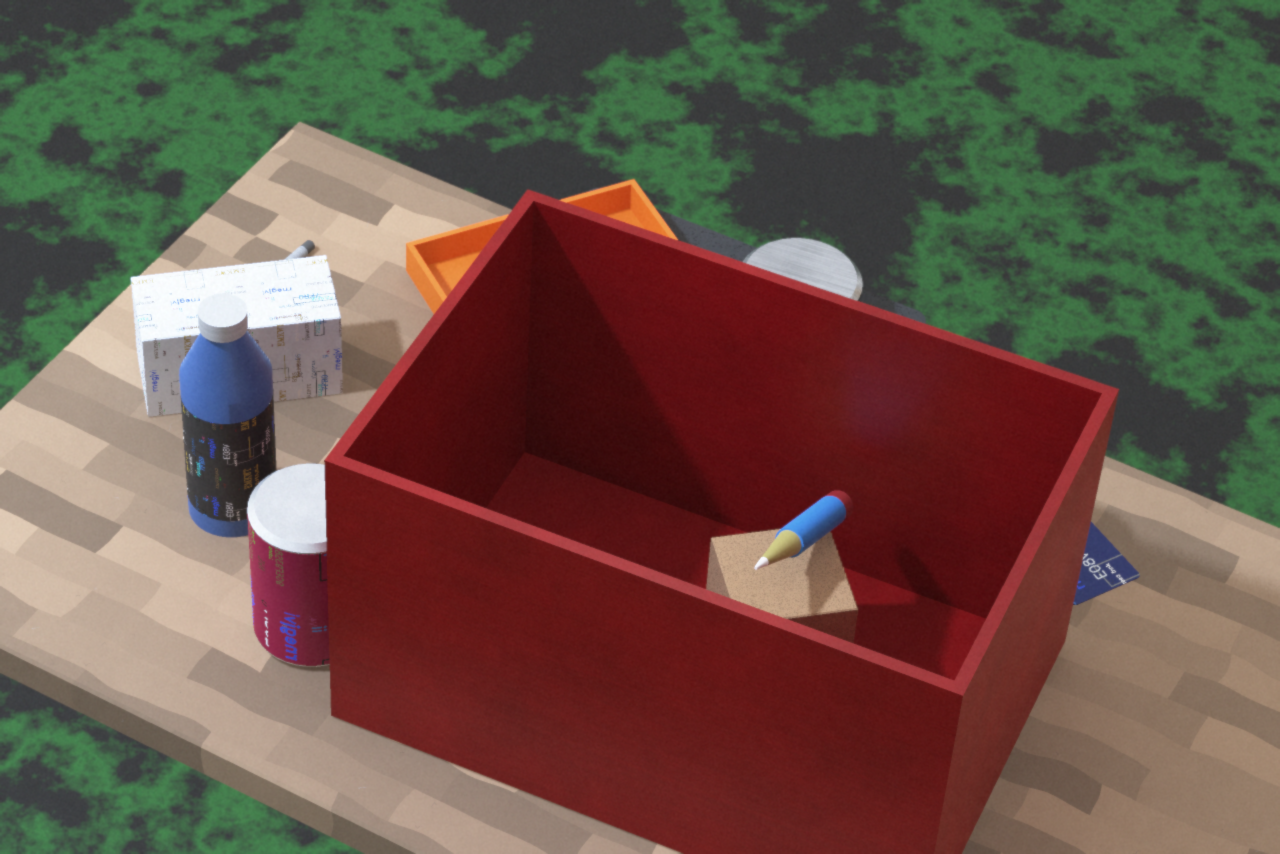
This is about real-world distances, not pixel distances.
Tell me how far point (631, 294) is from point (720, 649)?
30.3 cm

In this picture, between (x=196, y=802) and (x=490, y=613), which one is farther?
(x=196, y=802)

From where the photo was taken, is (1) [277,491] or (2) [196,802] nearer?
(1) [277,491]

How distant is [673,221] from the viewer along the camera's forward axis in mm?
2305

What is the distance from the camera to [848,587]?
1.958m

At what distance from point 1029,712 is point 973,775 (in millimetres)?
150

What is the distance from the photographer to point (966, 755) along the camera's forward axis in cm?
180.1

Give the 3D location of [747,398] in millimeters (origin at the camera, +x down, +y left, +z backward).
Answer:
(-18, -66, -2011)

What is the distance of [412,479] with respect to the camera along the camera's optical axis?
6.367ft

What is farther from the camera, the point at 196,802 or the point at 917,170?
the point at 917,170

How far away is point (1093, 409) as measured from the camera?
6.215 ft

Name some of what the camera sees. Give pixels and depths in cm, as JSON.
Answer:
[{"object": "box", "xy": [276, 322], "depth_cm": 211.2}]

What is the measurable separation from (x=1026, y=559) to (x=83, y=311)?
1.611 meters

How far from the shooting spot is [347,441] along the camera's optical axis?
1825 millimetres

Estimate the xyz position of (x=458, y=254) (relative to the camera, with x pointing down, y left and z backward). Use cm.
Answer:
(-12.0, 12.6, -226.2)

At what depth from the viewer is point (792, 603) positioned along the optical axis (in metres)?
1.947

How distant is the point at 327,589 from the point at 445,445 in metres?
0.114

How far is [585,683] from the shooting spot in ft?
6.049
